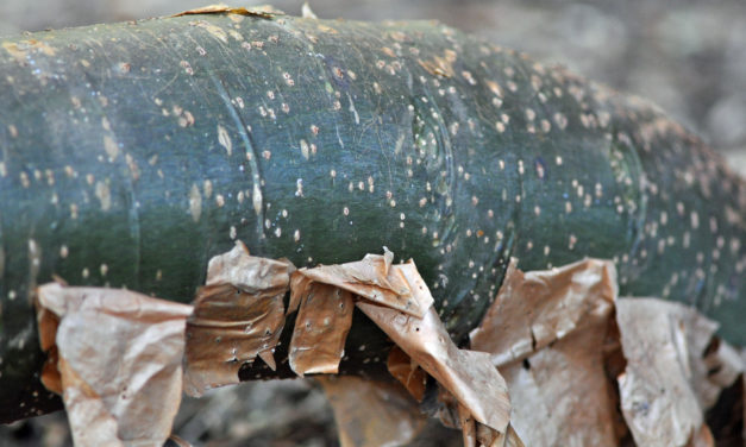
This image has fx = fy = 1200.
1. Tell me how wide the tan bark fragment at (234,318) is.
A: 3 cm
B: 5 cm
A
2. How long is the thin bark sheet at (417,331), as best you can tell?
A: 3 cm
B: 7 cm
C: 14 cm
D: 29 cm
B
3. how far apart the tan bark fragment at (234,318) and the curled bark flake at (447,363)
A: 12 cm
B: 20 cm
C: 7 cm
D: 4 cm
C
